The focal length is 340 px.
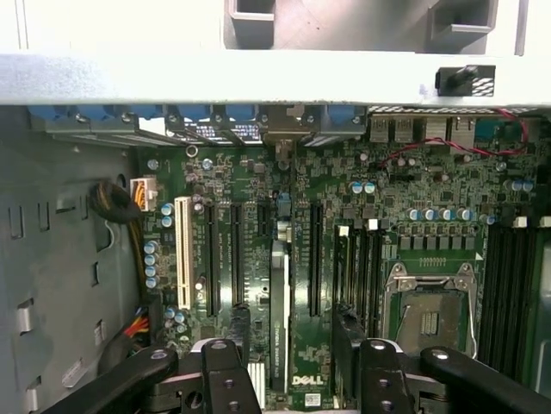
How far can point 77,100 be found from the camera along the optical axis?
10.9 centimetres

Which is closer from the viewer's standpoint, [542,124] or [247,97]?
[247,97]

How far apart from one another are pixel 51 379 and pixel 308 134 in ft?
0.57

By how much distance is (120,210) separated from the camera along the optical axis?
0.681ft

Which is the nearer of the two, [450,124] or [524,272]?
[450,124]

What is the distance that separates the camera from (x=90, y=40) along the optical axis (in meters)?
0.26

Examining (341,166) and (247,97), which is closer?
(247,97)

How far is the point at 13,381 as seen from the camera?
0.469ft

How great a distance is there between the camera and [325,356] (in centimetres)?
28.1

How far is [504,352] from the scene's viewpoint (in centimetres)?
28.0

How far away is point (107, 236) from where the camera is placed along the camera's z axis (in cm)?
22.3

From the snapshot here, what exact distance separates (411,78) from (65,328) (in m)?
0.20

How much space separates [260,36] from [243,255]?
167mm

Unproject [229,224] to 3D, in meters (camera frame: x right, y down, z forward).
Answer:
(-0.035, 0.011, 0.265)

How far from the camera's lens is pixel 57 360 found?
172 millimetres

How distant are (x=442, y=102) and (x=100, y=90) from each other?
0.11m

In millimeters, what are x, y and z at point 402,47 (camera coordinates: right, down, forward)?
(101, -130, 266)
